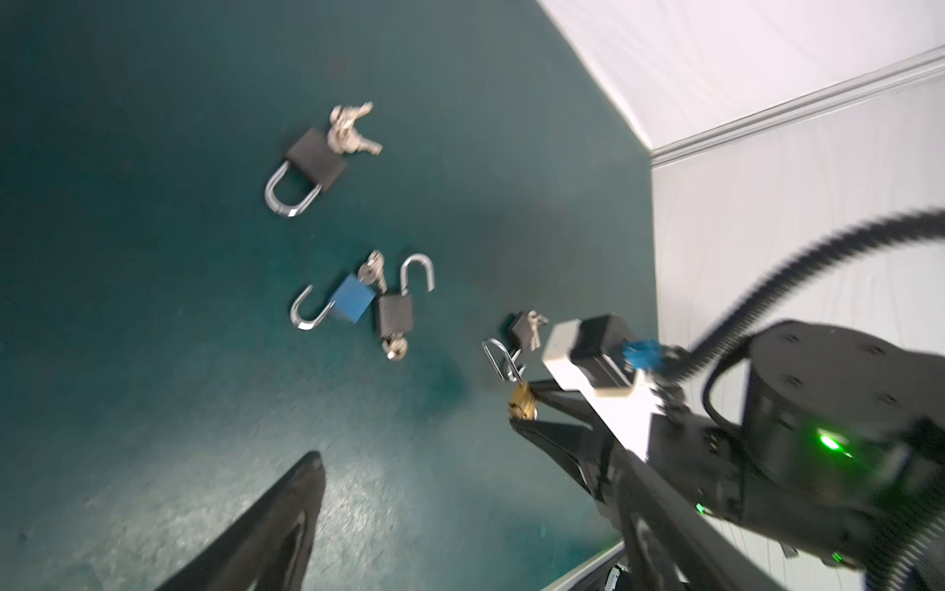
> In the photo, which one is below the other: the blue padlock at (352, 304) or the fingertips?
the fingertips
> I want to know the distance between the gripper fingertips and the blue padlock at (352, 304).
169mm
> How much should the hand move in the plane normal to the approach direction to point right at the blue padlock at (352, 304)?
left 79mm / down 32mm
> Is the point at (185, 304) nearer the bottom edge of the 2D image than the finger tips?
no
